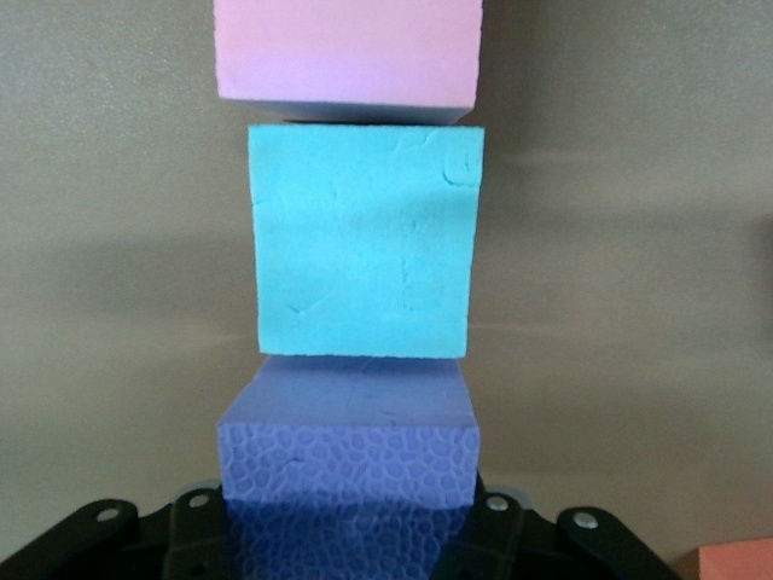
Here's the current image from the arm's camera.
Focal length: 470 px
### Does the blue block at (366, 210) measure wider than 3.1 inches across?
no

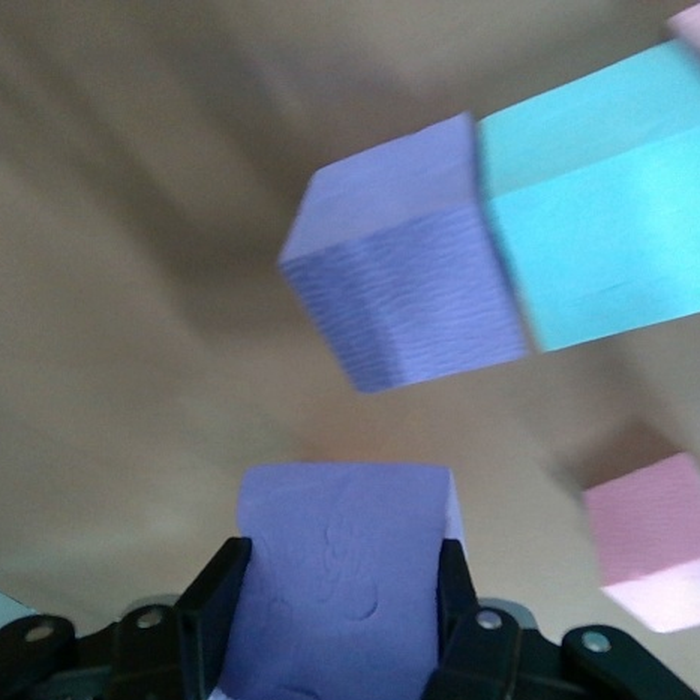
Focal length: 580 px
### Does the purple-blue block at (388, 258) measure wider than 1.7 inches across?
yes

